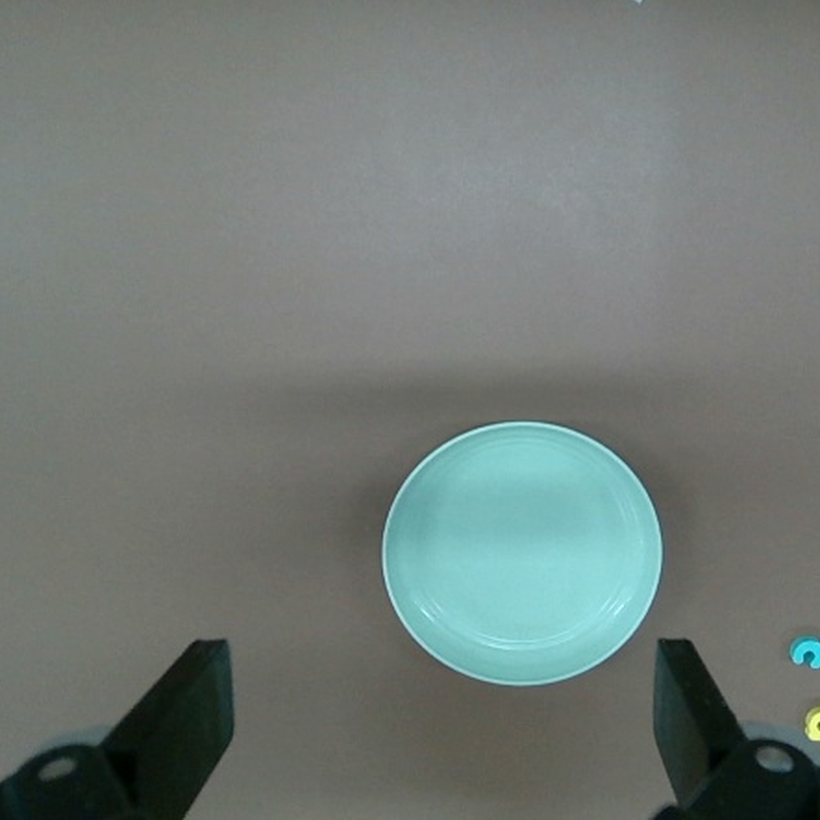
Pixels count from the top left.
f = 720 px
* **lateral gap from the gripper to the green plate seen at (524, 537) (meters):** 0.035 to the right
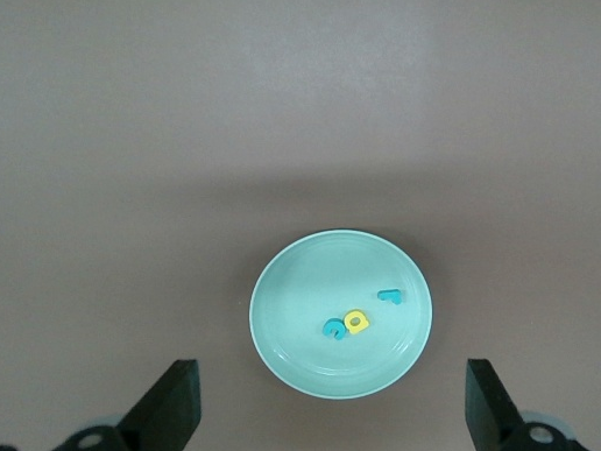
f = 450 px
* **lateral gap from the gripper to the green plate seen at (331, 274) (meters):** 0.025 to the left
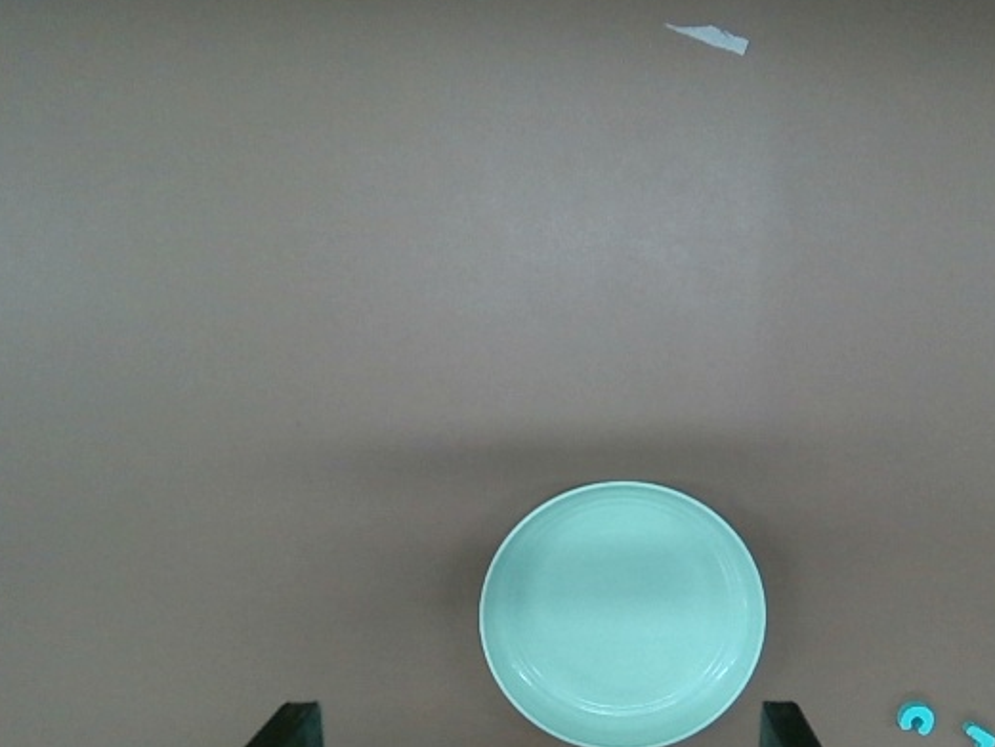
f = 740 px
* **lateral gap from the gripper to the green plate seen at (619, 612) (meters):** 0.031 to the right
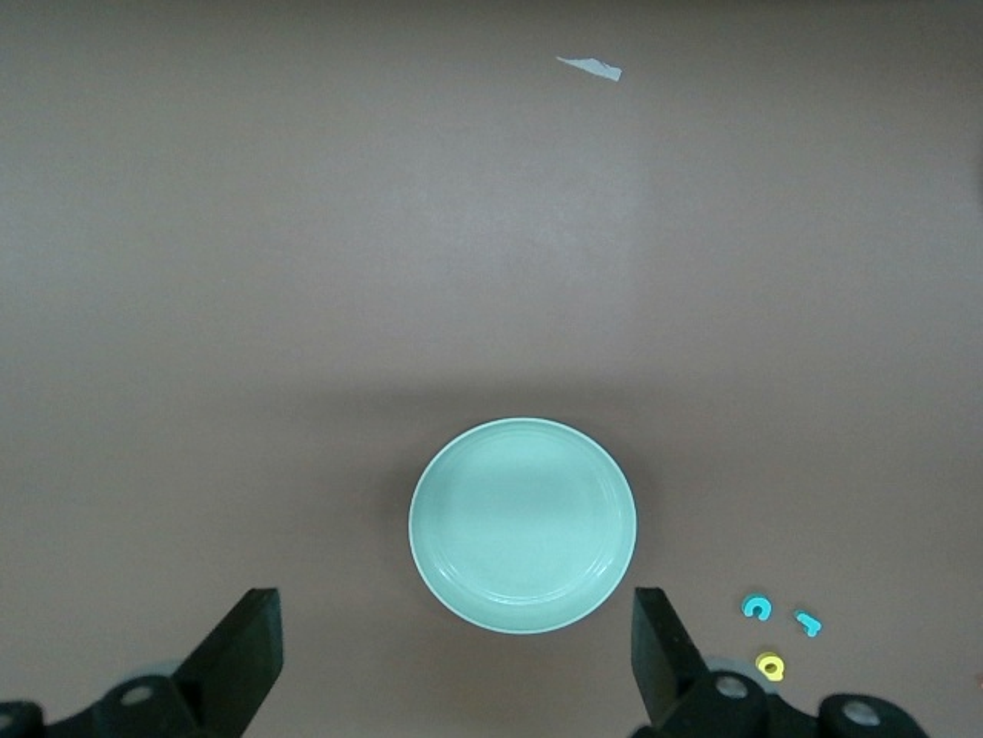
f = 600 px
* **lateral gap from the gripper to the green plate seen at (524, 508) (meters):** 0.035 to the right
